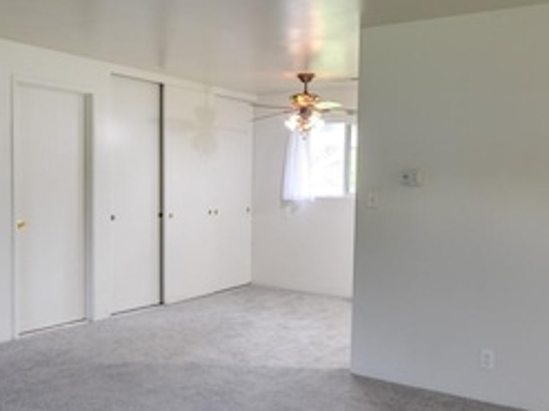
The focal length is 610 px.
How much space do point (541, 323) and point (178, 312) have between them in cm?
353

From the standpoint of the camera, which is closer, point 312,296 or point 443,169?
point 443,169

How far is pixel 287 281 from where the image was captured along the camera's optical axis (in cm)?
745

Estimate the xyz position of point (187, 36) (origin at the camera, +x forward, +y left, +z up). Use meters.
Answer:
(4.45, 0.65, 1.23)

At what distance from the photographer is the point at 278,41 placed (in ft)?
15.0

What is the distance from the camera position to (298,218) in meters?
7.35

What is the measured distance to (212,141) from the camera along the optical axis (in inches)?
277

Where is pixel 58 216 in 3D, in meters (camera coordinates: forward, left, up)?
(5.37, 1.95, -0.10)

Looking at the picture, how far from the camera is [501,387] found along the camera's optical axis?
3823 millimetres

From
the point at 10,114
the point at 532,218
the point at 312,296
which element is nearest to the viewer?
the point at 532,218

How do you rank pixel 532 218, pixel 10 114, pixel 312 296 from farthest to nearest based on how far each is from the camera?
1. pixel 312 296
2. pixel 10 114
3. pixel 532 218

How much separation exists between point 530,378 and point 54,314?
3.86 meters

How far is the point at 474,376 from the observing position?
3.91 meters

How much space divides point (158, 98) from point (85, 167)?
1.20m

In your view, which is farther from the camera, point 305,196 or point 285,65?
point 305,196

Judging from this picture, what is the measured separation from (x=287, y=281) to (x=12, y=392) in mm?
4135

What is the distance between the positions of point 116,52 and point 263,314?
2.86m

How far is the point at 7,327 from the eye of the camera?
483 cm

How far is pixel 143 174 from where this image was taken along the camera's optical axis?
20.4 feet

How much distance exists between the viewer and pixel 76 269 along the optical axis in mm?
5575

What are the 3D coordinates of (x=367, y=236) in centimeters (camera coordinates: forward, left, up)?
(426, -63, -22)

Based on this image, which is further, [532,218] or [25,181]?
[25,181]

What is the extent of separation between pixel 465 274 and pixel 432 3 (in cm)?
166
